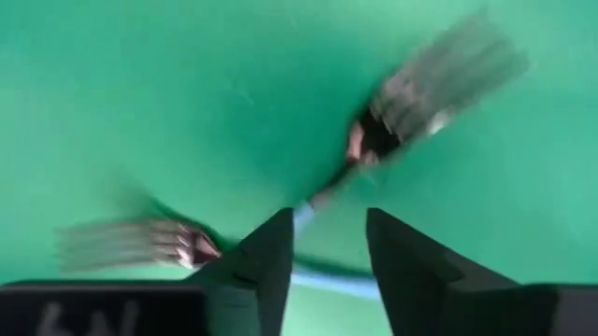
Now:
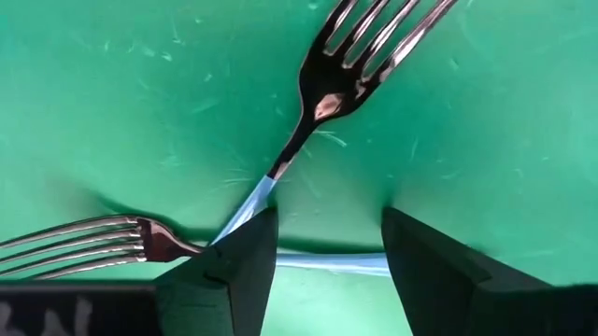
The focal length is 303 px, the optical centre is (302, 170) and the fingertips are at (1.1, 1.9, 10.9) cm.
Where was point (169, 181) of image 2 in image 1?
[218, 195]
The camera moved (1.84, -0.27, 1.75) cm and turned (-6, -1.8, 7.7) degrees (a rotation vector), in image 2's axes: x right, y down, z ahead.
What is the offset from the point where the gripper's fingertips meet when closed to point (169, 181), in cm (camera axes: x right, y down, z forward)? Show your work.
Match in image 1: (218, 195)
Lens distortion: small
Without the rotation = (218, 195) rotated by (6, 1.8, -7.7) degrees = (230, 173)
Shift in x = 230 - 169 = 61 px
Pixels from centre = 230 - 302 = -72 px
Depth = (focal length · move right - pixels from centre · move ahead) / shift = (303 · 1.84 - (-72) · 1.75) / 61 = (557.52 - (-126)) / 61 = 683.52 / 61 = 11.2 cm
Right of the camera = (x - centre x) · depth / focal length = (169 - 302) · 11.2 / 303 = -4.9 cm
Down from the camera = (y - centre y) · depth / focal length = (181 - 170) · 11.2 / 303 = 0.4 cm
From the fingertips = (right, down, depth) - fingertips = (-4.9, 0.4, 11.2) - (1.1, 1.9, 10.9) = (-6.0, -1.5, 0.3) cm
Between the fingers? no
